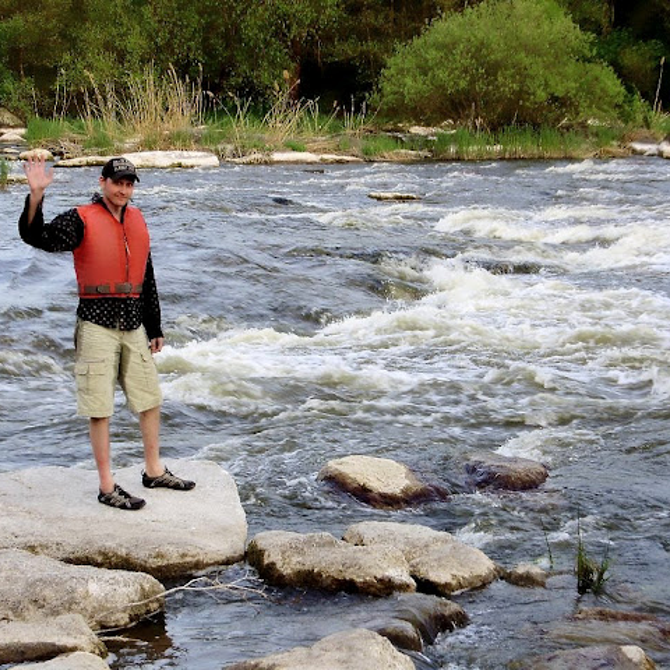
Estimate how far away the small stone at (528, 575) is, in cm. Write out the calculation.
Opposite edges: (502, 575), (547, 575)
Actual size ≈ 19.6 cm
Apparent size = 547 - 502 = 45 px
Focal length ≈ 1120 px
Depth = focal length · actual size / apparent size = 1120 · 19.6 / 45 = 487.8 cm
